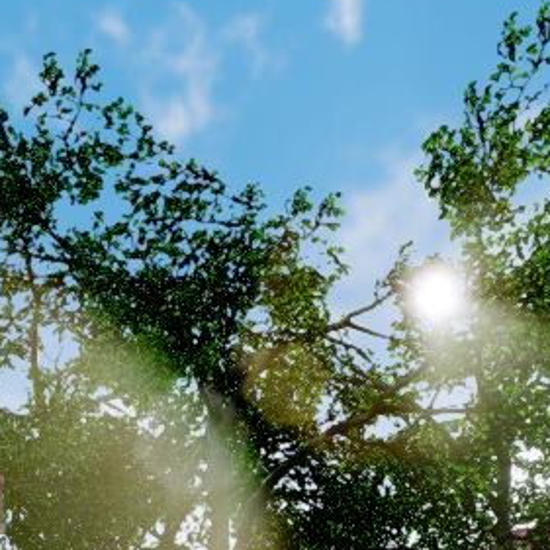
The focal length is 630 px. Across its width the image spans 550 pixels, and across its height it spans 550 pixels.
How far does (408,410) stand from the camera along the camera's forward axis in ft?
54.4

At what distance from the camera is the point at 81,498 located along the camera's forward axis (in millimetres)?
23763

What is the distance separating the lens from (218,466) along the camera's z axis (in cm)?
1821

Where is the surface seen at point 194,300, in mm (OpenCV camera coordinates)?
(-1982, 767, 15343)

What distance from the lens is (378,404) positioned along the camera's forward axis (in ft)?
55.2

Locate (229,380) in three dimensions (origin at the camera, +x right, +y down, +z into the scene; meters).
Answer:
(-1.62, 3.88, 21.72)

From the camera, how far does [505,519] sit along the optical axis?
21.5 meters

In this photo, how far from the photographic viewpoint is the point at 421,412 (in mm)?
16476

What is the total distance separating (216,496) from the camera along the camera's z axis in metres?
17.7

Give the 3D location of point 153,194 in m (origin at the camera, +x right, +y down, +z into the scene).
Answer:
(-3.03, -1.76, 16.06)

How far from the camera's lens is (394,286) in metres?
25.8

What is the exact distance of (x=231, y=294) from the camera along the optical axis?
60.7 feet
